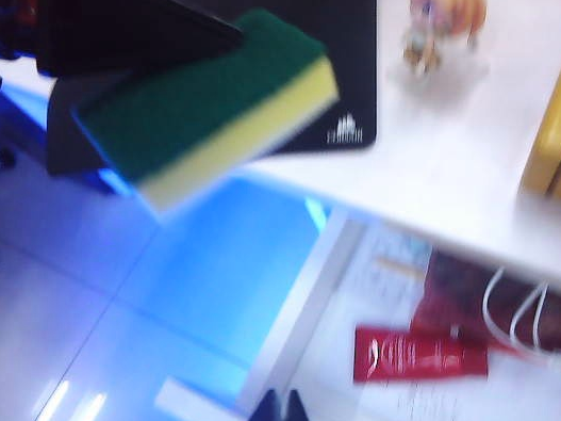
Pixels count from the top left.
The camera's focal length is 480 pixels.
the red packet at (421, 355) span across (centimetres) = 4
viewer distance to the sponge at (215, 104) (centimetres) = 20
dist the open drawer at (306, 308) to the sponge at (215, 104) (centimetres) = 28
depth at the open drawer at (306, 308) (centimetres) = 45
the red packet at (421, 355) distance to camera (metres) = 0.44
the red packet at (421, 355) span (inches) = 5
